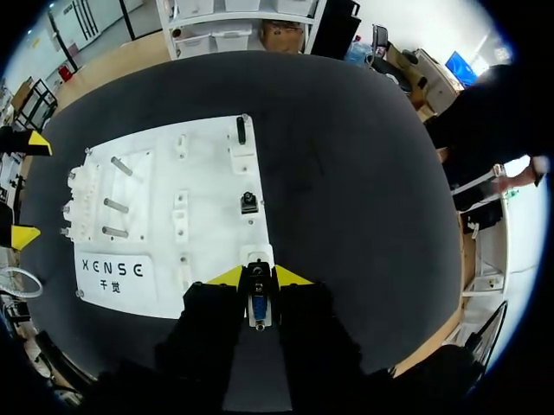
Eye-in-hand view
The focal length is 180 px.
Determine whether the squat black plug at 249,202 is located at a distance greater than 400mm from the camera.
no
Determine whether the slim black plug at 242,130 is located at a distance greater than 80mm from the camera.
yes
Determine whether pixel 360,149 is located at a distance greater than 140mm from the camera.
yes
